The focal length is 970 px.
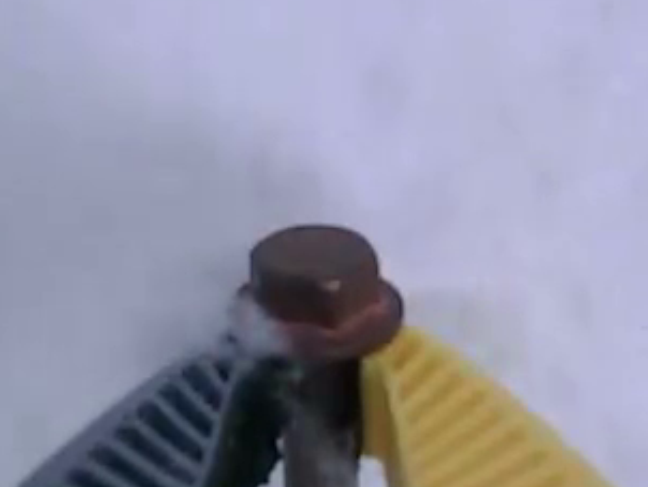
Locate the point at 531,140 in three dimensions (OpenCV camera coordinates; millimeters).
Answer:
(31, -15, 142)

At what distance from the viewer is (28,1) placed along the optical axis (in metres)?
0.139

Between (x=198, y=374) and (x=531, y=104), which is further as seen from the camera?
(x=531, y=104)

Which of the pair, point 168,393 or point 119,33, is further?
point 119,33

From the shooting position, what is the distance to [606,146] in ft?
0.468

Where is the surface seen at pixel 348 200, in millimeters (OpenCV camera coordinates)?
(4, -7, 147)

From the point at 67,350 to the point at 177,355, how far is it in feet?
0.056

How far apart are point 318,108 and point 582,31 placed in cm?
4.0

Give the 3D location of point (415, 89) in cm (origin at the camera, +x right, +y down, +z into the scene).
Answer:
(1.3, -2.3, 14.1)

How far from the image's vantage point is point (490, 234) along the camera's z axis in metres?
0.148

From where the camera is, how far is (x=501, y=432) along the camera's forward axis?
10.4 centimetres

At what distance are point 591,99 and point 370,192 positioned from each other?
0.116 feet

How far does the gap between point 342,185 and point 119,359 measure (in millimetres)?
45

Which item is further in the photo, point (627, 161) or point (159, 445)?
point (627, 161)

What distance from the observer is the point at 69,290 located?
0.500ft

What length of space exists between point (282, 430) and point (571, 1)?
72 millimetres

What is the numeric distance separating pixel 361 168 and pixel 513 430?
53mm

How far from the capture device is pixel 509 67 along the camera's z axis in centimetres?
13.9

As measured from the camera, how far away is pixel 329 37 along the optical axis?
139mm

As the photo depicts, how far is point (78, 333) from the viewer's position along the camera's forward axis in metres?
0.155

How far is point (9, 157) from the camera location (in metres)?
0.146
